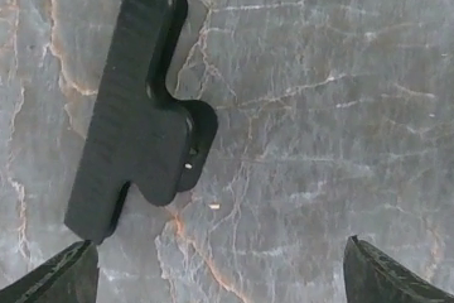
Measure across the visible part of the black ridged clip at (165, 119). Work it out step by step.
True span ≈ 4.3 cm
Opposite edges: (96, 101), (214, 132)
Apparent span = √((214 - 96)² + (132 - 101)²) = 122 px
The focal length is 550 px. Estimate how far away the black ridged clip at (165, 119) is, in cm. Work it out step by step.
Distance = focal length × true span / apparent span = 550 × 4.3 / 122 = 19.4 cm
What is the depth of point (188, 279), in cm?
22.2
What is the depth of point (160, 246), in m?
0.219
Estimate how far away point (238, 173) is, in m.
0.201
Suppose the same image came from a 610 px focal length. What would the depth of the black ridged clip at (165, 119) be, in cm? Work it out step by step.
Distance = focal length × true span / apparent span = 610 × 4.3 / 122 = 21.5 cm
